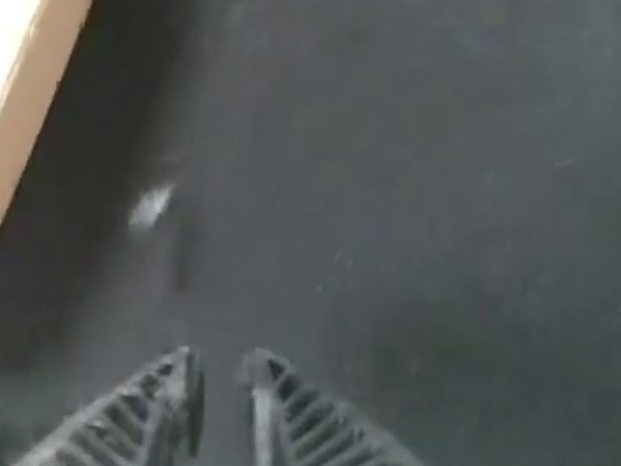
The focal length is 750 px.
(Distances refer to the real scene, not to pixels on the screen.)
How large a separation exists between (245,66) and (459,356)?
0.333 ft

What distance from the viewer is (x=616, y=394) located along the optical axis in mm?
224

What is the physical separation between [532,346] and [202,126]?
0.113 m

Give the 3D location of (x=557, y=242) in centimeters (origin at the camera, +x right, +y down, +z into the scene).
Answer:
(7.2, 0.3, 22.5)

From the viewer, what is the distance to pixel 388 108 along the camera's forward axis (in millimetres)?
218

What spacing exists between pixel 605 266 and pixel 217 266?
115 mm

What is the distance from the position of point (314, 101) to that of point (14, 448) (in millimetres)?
123

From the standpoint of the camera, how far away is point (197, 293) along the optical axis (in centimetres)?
20.0

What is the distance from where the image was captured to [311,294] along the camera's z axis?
0.207 meters

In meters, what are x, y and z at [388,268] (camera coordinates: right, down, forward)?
(0.022, 0.010, 0.213)

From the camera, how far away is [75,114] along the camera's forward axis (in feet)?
0.648

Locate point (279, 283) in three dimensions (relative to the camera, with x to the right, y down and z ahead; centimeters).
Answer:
(-0.8, 1.4, 20.5)

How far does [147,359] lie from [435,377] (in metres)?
0.081

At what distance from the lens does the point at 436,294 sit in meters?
0.215

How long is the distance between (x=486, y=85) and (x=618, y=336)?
83 mm

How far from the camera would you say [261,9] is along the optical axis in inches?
8.37

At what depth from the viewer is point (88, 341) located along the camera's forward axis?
192mm

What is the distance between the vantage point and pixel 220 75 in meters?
0.208
